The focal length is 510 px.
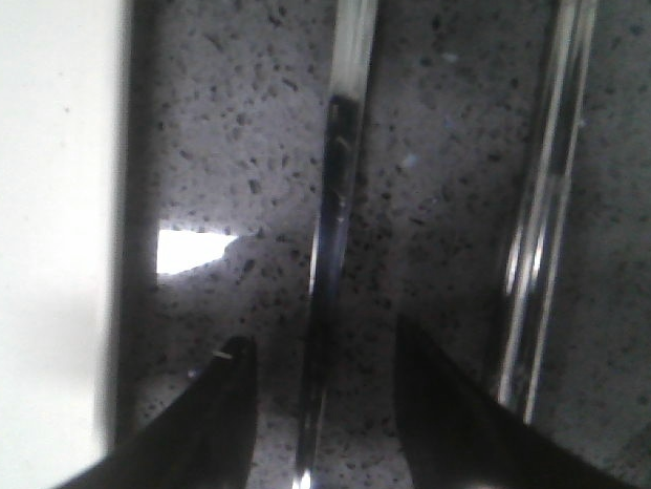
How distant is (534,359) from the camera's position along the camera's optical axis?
12.8cm

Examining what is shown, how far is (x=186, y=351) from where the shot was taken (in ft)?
0.419

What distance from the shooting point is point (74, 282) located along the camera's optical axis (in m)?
0.122

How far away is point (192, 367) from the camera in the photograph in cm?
12.9

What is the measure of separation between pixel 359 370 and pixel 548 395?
0.155 ft

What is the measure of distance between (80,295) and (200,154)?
44 millimetres

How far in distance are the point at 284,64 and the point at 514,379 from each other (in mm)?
93

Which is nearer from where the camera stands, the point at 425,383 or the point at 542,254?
the point at 425,383

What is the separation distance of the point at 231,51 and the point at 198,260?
0.048 metres

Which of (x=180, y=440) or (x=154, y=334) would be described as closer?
(x=180, y=440)

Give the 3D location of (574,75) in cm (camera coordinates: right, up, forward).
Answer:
(5.5, 3.7, 11.5)

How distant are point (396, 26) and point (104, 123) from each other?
0.068m

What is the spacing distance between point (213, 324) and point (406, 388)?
4.9cm

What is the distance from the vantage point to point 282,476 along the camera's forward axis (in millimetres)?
135

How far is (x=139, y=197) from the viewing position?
0.394 ft

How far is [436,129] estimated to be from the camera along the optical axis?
11.7cm

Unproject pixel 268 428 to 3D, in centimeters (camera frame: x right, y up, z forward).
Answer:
(-1.4, -4.6, 13.2)

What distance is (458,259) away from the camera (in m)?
0.123

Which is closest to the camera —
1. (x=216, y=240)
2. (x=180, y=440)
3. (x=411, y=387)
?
(x=180, y=440)

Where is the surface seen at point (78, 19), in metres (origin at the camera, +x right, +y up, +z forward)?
(-0.053, 0.048, 0.110)

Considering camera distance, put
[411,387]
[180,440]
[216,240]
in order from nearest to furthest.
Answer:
[180,440]
[411,387]
[216,240]

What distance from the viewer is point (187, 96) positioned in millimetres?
116
